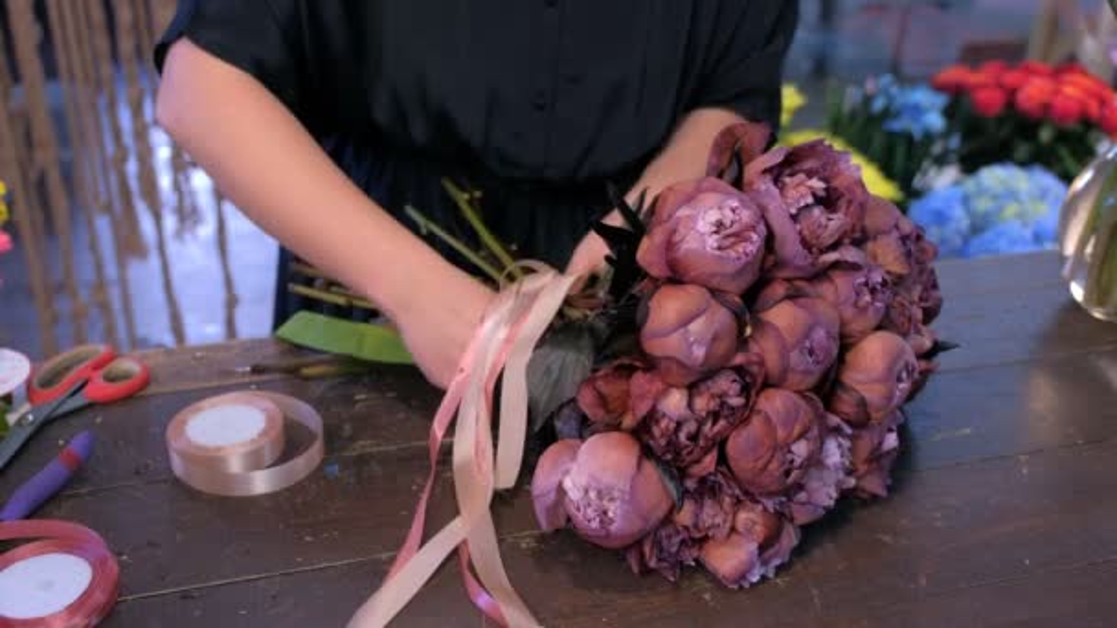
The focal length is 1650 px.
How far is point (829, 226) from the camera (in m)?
1.300
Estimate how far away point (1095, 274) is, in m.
1.685
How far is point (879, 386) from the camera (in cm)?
131.1
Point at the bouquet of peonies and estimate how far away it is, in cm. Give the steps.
Location: (739, 364)
Edge pixels: (625, 551), (857, 169)
Apparent size = √((857 − 625)² + (551 − 169)²) = 447 px
Physical size ≈ 34.8 cm
Depth = focal length × physical size ÷ apparent size = 1650 × 34.8 ÷ 447 = 128.5 cm
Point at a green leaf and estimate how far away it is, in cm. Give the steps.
Location: (346, 338)
Edge pixels: (280, 327), (410, 353)
Apparent size = √((410 − 280)² + (353 − 327)²) = 133 px
Physical size ≈ 12.4 cm
Depth = focal length × physical size ÷ apparent size = 1650 × 12.4 ÷ 133 = 153.8 cm
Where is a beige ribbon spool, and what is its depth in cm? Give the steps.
Location: (241, 443)
Edge pixels: (168, 448), (322, 439)
Apparent size = √((322 − 168)² + (448 − 439)²) = 154 px
Physical size ≈ 13.3 cm
Depth = focal length × physical size ÷ apparent size = 1650 × 13.3 ÷ 154 = 142.5 cm
